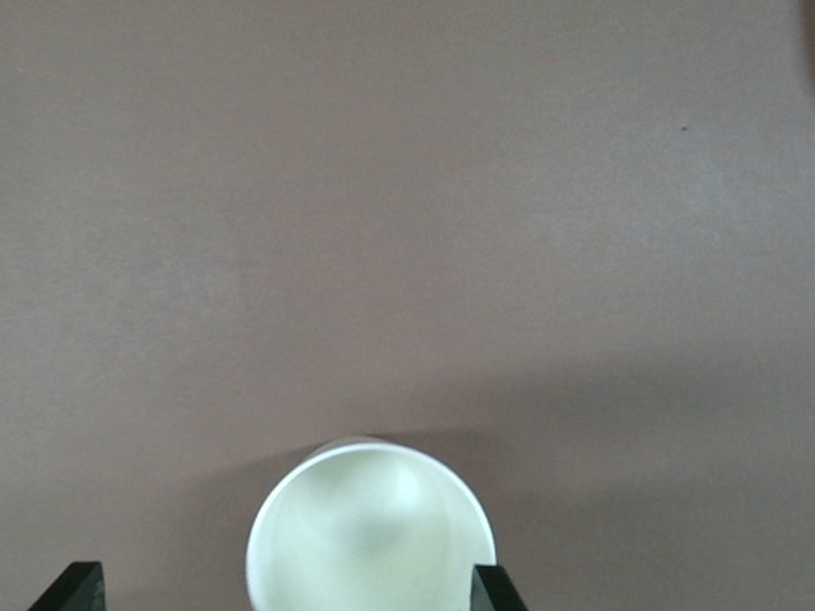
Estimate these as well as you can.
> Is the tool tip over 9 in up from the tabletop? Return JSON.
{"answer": false}
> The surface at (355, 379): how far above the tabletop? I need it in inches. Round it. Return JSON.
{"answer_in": 0}
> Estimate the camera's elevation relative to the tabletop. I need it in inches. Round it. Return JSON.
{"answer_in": 11}
